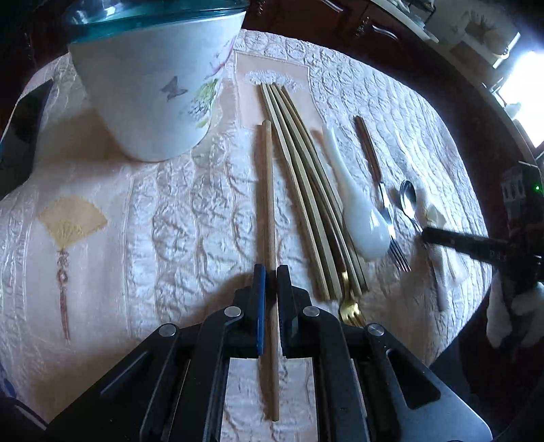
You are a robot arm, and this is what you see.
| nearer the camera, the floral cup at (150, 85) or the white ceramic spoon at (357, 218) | floral cup |
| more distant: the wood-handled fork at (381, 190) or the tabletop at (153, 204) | wood-handled fork |
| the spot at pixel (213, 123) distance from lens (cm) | 17.2 |
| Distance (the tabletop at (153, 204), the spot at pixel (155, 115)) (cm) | 6.1 |
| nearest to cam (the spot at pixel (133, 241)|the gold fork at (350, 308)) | spot at pixel (133, 241) |
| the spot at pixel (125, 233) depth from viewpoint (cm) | 11.7 |
